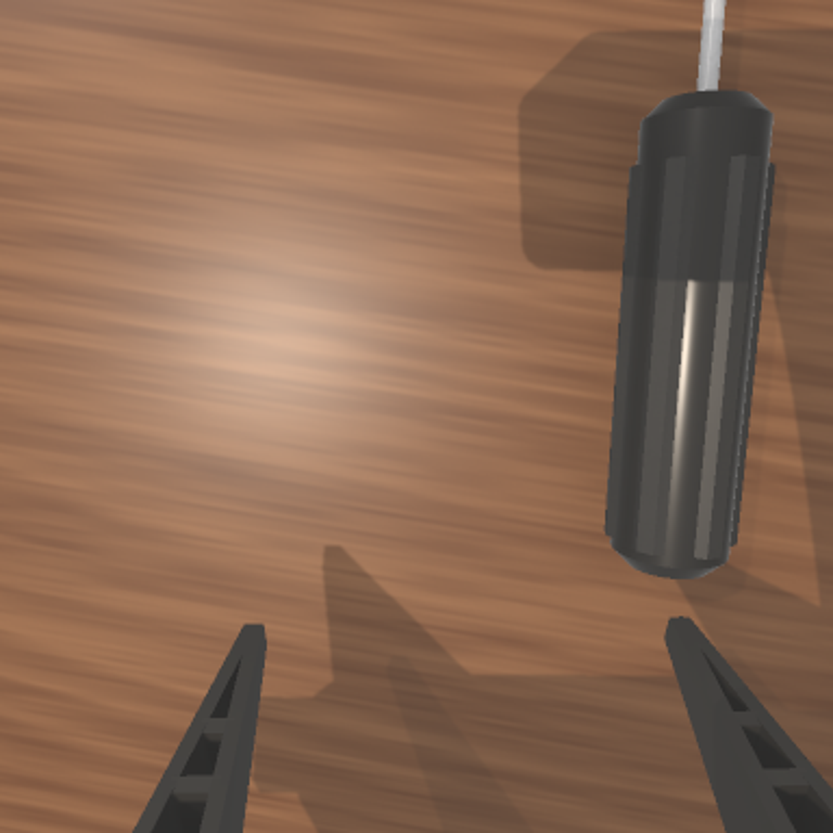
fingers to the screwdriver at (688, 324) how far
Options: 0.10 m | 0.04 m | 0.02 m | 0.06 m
0.06 m
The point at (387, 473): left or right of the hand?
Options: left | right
left
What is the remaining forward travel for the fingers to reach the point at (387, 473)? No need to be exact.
0.04 m
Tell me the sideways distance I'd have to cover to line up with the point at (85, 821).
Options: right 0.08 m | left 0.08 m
left 0.08 m
